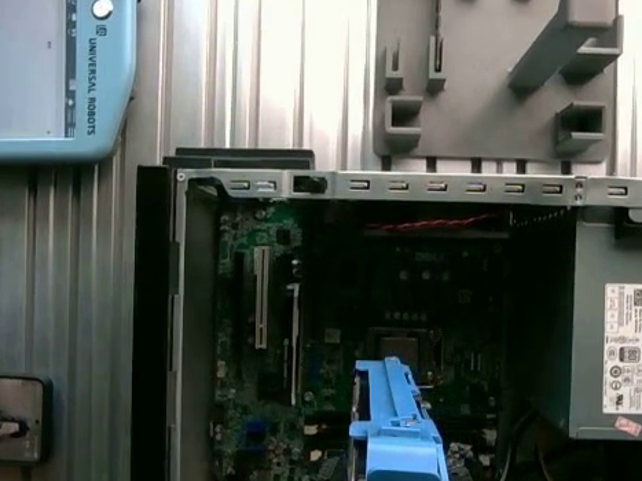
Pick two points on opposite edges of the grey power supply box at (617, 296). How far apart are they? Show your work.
Real span ~ 13.4 cm
Edge pixels: (611, 437), (621, 212)
Span in the image = sqrt((621 - 611)**2 + (437 - 212)**2) = 225 px
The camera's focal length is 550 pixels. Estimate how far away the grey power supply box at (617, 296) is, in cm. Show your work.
Depth = focal length * real span / span in the image = 550 * 13.4 / 225 = 32.8 cm
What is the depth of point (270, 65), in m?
0.481
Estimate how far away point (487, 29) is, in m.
0.470
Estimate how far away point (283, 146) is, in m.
0.480
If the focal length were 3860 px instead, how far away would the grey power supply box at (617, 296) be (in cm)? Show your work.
Depth = focal length * real span / span in the image = 3860 * 13.4 / 225 = 229.9 cm
